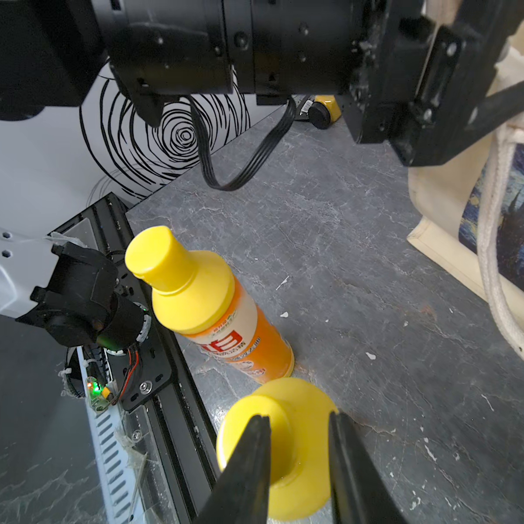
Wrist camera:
Laterally, the yellow pump bottle located at (204, 306) lies away from the gripper tips by 59 mm left.
Looking down the gripper's axis, the fingertips are behind the yellow pump bottle located at (204, 306) by 84 mm.
